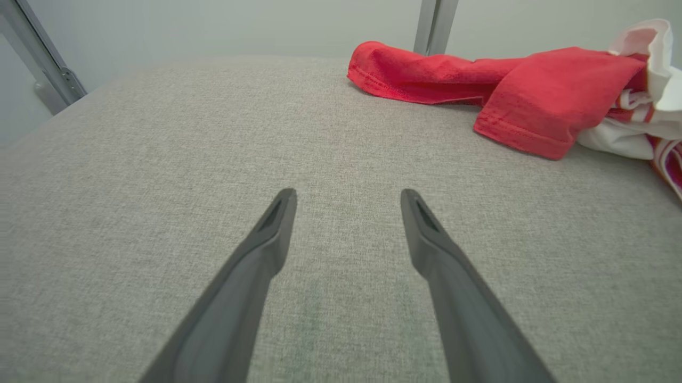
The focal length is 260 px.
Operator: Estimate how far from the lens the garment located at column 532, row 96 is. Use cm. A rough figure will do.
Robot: about 19 centimeters
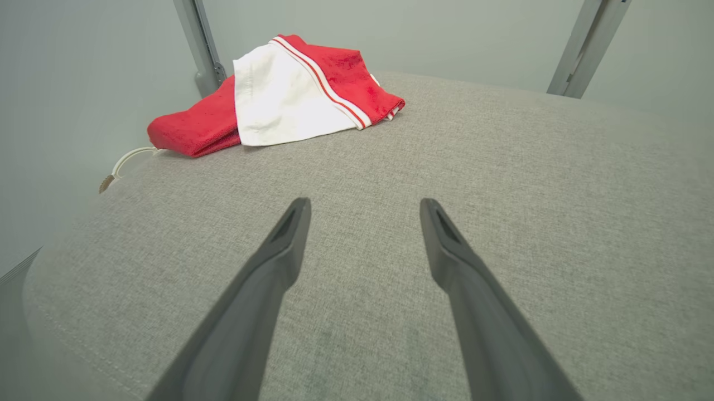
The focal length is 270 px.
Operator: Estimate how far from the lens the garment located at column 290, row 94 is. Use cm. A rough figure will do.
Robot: about 29 centimeters
